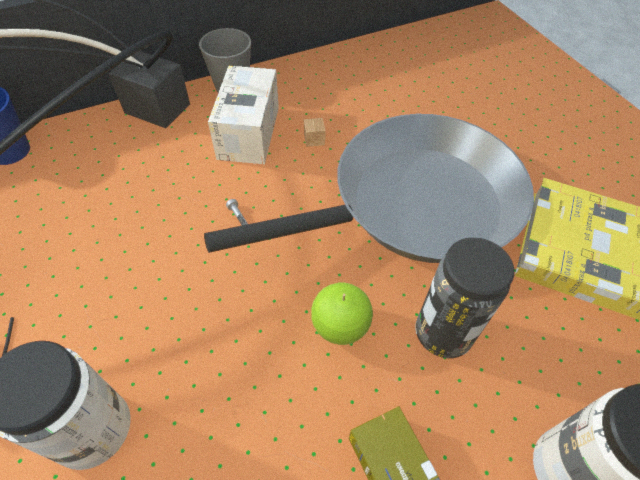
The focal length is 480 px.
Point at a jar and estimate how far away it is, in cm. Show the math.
Pixel: (464, 296)
Edge pixels: (433, 278), (491, 317)
Size in pixels = √((491 - 433)² + (317 - 278)²) = 70 px
Physical size ≈ 6.0 cm
Distance from the camera = focal length × physical size / size in pixels = 480 × 6.0 / 70 = 41.1 cm
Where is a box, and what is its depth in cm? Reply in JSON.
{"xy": [244, 115], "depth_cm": 61.9}
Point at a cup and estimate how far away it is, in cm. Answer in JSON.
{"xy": [225, 47], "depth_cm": 73.9}
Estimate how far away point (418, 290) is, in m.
0.55
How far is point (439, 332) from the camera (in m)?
0.46
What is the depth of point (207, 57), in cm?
68.8
